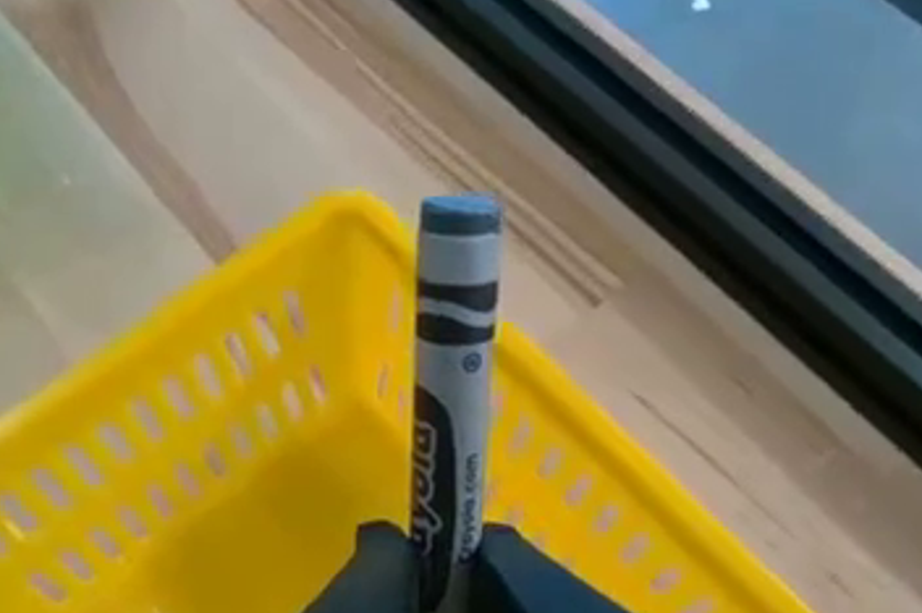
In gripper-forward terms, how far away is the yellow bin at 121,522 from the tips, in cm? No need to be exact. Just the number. 6
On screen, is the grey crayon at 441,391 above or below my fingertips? above
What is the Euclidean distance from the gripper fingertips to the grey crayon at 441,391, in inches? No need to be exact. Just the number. 1
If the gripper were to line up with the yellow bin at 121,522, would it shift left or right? left
